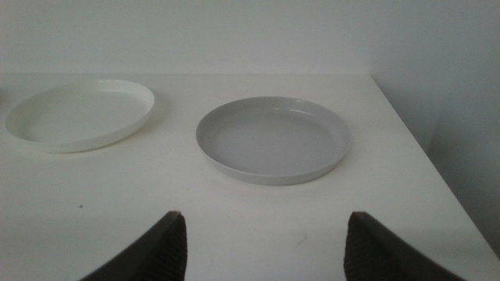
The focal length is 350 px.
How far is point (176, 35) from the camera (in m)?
0.605
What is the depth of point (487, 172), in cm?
54.8
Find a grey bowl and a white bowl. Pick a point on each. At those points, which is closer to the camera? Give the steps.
Grey bowl: pixel (273, 140), depth ~ 45.0 cm
White bowl: pixel (80, 113), depth ~ 50.1 cm
Comparison: 45.0 < 50.1
Answer: grey bowl
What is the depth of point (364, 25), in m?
0.592
